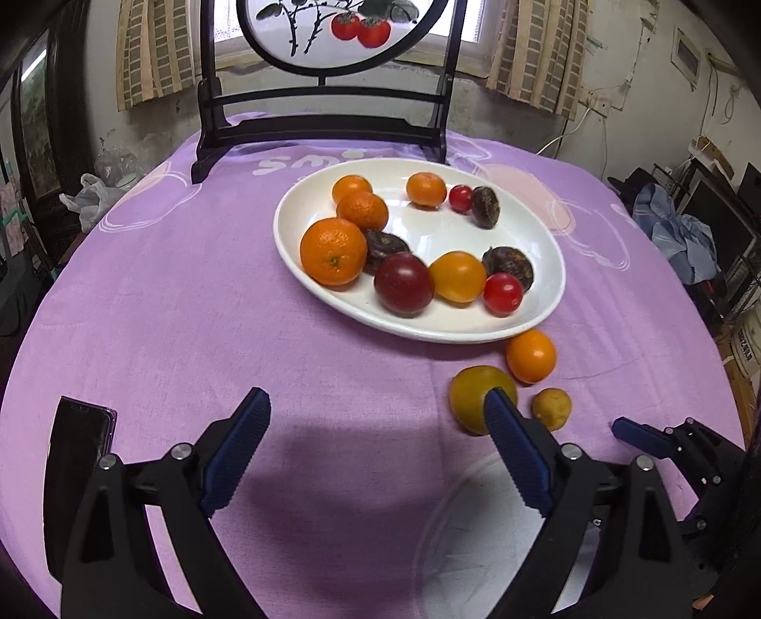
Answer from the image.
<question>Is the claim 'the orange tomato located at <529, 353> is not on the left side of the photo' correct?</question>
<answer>Yes</answer>
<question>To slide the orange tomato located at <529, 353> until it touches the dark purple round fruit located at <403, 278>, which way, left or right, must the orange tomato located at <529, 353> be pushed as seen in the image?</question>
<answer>Left</answer>
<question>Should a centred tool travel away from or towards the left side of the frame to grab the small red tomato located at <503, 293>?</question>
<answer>Away from</answer>
